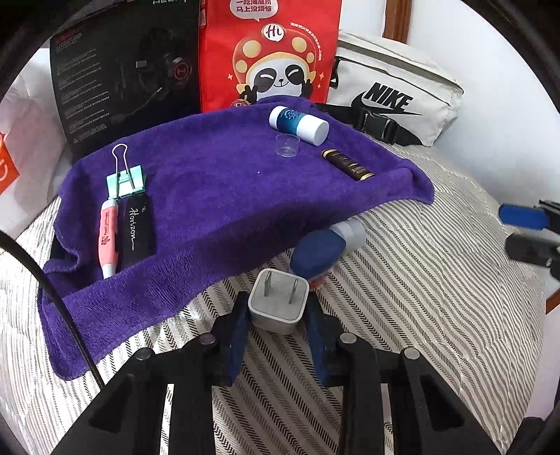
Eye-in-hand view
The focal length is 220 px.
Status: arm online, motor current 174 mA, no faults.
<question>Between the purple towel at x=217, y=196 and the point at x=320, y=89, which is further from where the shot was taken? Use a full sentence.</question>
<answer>In this photo, of the point at x=320, y=89 and the purple towel at x=217, y=196, the more distant one is the point at x=320, y=89.</answer>
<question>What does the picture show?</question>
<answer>A black gripper is at a white two-pronged plug on a striped cloth, near a purple towel with small items on it.</answer>
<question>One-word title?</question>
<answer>Clutter</answer>
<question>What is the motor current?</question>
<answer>The motor current is 174 mA.</answer>
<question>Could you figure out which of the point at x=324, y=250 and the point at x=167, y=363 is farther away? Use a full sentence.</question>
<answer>When the point at x=324, y=250 and the point at x=167, y=363 are compared by camera distance, the farther is the point at x=324, y=250.</answer>
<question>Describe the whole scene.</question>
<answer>A folded purple towel lies on a striped cloth surface, with a binder clip and several other small items on it. In front, a white plug with two metal prongs sits between the black gripper fingers. Behind the towel are a black box, a red package with a cartoon panda and a white Nike bag.</answer>
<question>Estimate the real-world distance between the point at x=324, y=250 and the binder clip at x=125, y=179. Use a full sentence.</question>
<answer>As the crow flies, the point at x=324, y=250 to the binder clip at x=125, y=179 is 19.3 centimeters.</answer>
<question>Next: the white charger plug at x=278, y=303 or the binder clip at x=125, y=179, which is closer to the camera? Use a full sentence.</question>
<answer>Of the two, the white charger plug at x=278, y=303 and the binder clip at x=125, y=179, the one nearest the camera is the white charger plug.</answer>
